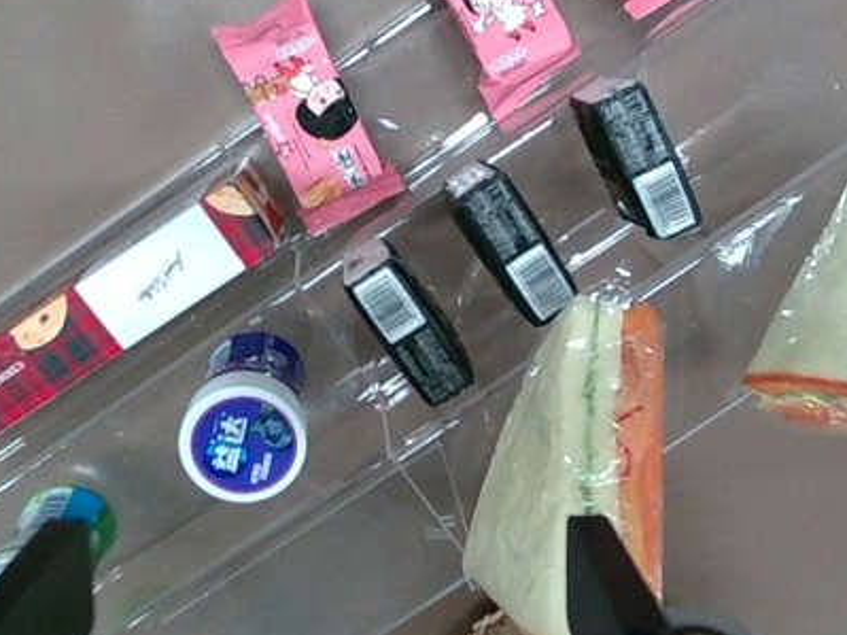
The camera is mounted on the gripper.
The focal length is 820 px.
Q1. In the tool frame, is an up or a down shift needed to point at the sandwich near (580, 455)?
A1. Down.

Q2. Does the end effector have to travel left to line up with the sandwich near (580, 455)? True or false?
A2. False.

